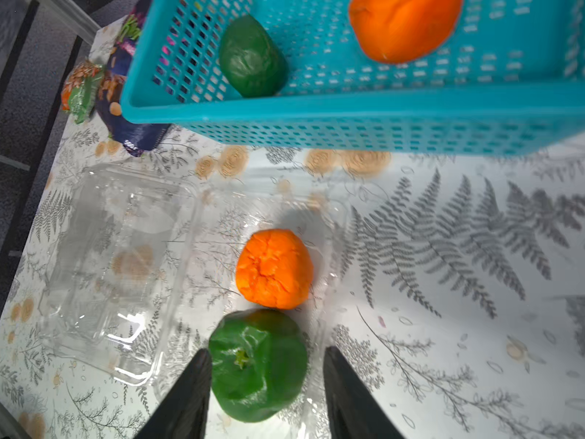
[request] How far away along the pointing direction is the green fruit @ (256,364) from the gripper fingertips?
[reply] 4.4 centimetres.
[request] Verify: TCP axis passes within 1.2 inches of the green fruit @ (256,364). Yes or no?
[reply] No.
